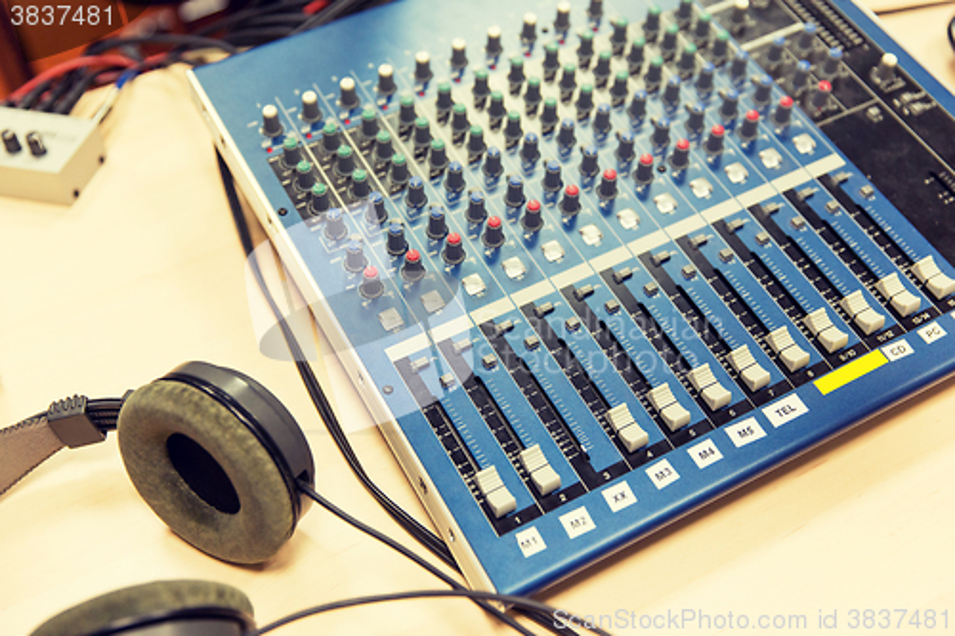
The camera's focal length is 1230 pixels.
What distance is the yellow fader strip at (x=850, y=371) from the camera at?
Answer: Approximately 710 mm
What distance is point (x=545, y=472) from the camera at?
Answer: Approximately 658 mm
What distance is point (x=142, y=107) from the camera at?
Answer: Approximately 864 mm
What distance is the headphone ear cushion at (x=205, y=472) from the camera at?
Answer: Approximately 639 mm
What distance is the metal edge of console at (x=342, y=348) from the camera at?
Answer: Approximately 715 mm
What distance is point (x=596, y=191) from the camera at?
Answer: Approximately 765 mm
